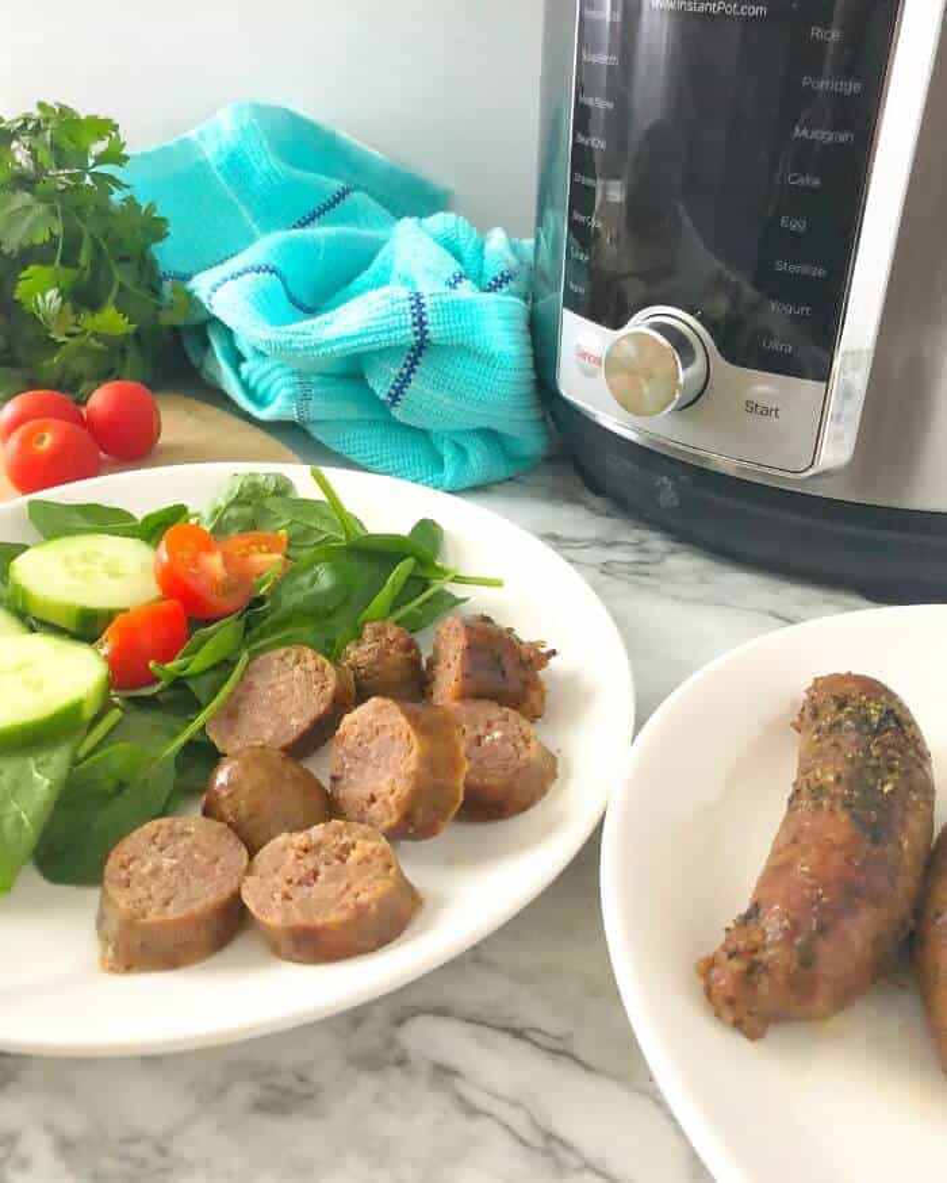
1. How far does the cherry tomato @ (199, 573) extend at its longest? Round it.
0.03 m
2. If you stretched a string from the cucumber slice @ (83, 580) straight to the whole cooked sausage @ (831, 863), how long would it be? Round it.
0.25 m
3. 0.01 m of clearance, enough for the sliced sausage round @ (329, 892)?
No
4. How wide does the whole cooked sausage @ (831, 863) measure? Round it.
0.04 m
5. Report the depth value at the sliced sausage round @ (329, 892). Round it.
0.41 m
